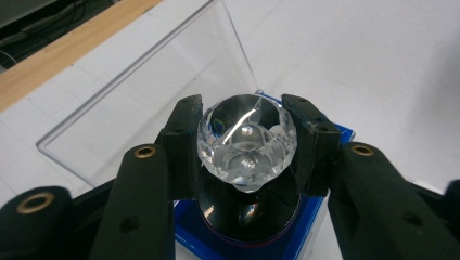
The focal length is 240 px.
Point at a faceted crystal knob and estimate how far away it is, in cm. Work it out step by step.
Location: (246, 128)
Opposite edges: (221, 101), (272, 178)
Apparent size = √((272 - 221)² + (178 - 101)²) = 92 px
Real size ≈ 3.5 cm
Distance = focal length × real size / apparent size = 240 × 3.5 / 92 = 9.1 cm
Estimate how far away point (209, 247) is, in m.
0.143
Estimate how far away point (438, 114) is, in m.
0.202
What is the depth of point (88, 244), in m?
0.064
